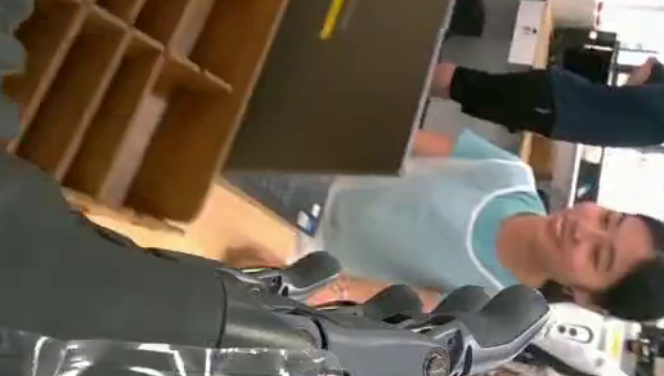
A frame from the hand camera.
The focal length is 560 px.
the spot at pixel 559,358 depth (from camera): 81 inches
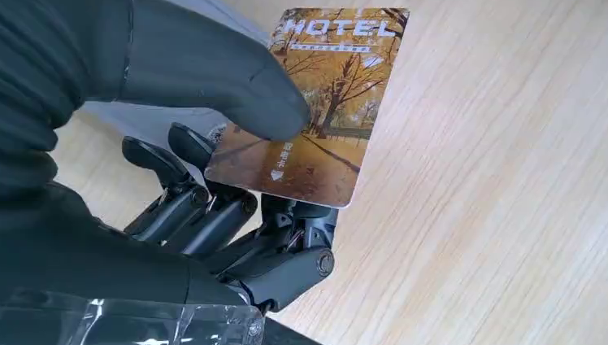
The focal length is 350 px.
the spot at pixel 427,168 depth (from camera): 10 inches
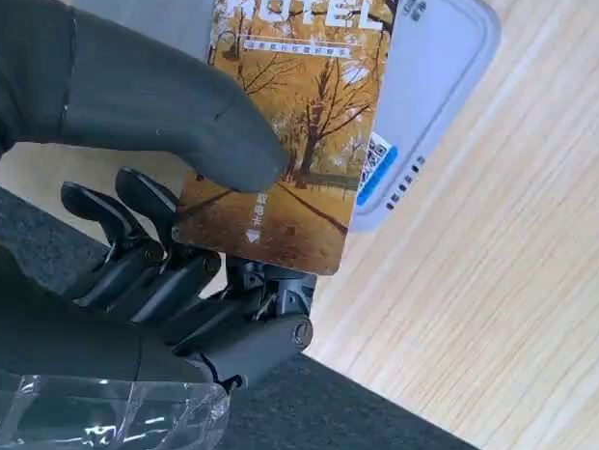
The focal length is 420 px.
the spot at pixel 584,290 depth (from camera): 8 inches
